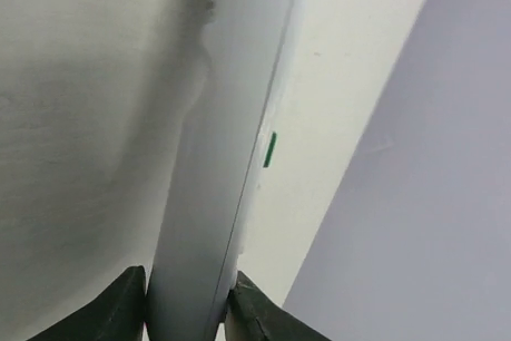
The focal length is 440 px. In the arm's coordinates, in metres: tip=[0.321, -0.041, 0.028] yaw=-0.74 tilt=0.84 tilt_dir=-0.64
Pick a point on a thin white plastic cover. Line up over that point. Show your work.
Thin white plastic cover: at (246, 39)
Going straight down, the gripper lands at: (135, 242)
Gap right in the picture ≈ 0.017 m
Gap up in the picture ≈ 0.076 m
Picture right, in the arm's axes = (cos(yaw), sin(yaw)) = (cos(-0.74), sin(-0.74)) = (0.738, -0.674)
Picture up, in the arm's axes = (-sin(yaw), cos(yaw)) = (0.674, 0.738)
Move = gap right × picture right + gap up × picture up = 0.017 × (0.738, -0.674) + 0.076 × (0.674, 0.738) = (0.064, 0.045) m
Target = tip + move = (0.321, -0.041) + (0.064, 0.045) = (0.385, 0.004) m
Length of the move = √(0.064² + 0.045²) = 0.078 m
Lined up already (within 0.02 m)? 0.078 ≥ 0.02, so no
